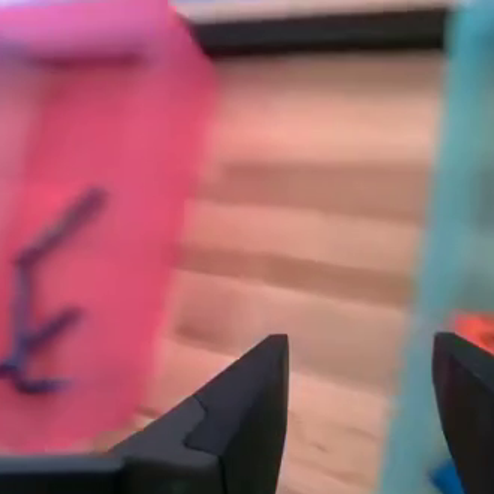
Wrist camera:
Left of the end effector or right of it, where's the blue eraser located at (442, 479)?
My answer: right.

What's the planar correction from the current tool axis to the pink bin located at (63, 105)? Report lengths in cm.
It's 20.7 centimetres left and 4.5 centimetres up in the gripper's frame.

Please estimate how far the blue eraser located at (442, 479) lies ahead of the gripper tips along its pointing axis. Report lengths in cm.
8.1 centimetres or so.

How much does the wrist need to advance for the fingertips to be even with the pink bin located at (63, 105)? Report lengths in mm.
292 millimetres forward.

